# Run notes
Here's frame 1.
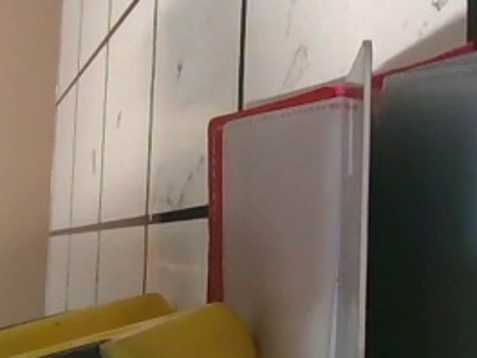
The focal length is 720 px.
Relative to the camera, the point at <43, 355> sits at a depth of 12.7 cm.
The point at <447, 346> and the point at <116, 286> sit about 25.1 cm from each other.
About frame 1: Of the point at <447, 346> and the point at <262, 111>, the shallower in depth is the point at <447, 346>.
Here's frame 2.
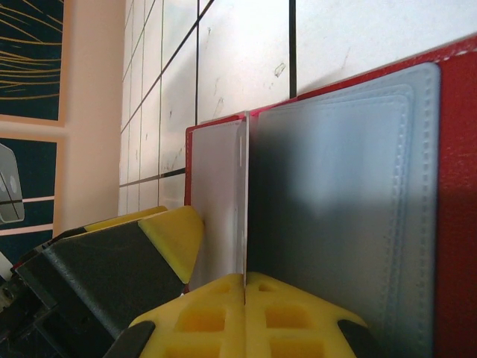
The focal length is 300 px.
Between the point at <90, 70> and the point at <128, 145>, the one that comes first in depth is the point at <128, 145>.
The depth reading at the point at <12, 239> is 52.8 cm.
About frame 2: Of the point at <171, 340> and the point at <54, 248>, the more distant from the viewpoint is the point at <54, 248>.
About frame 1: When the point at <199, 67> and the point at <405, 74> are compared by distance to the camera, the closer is the point at <405, 74>.
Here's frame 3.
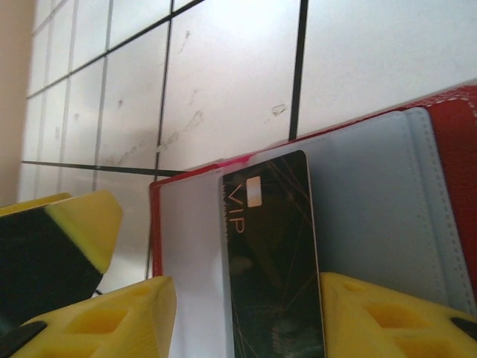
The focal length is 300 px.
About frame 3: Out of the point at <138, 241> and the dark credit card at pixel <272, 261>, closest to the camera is the dark credit card at pixel <272, 261>.
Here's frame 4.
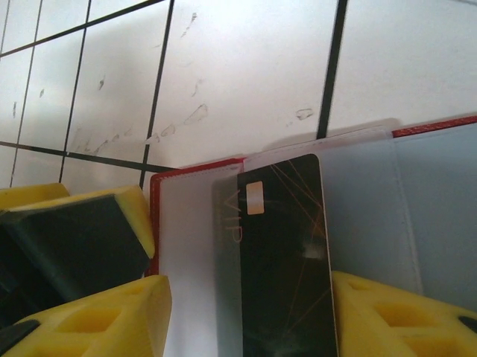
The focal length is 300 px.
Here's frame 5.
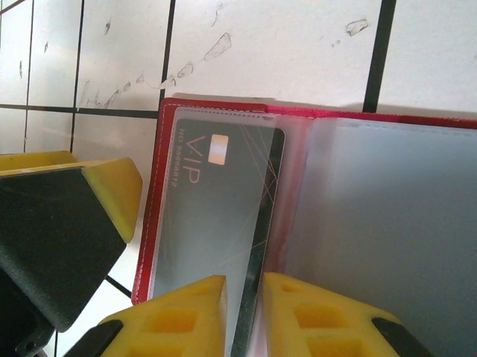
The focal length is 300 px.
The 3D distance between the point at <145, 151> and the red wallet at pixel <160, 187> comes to 2.3 cm.
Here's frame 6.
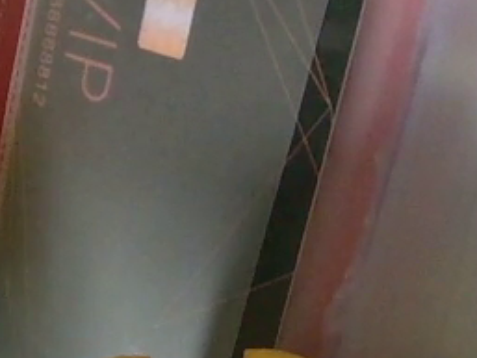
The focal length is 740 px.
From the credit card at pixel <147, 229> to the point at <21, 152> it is 2.9 cm.
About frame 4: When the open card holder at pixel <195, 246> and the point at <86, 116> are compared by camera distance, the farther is the point at <86, 116>.
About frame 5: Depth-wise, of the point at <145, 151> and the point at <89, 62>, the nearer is the point at <145, 151>.
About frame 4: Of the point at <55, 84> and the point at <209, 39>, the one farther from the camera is the point at <55, 84>.
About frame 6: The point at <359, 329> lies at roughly 9.0 cm from the camera.
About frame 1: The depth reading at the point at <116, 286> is 33.5 cm.
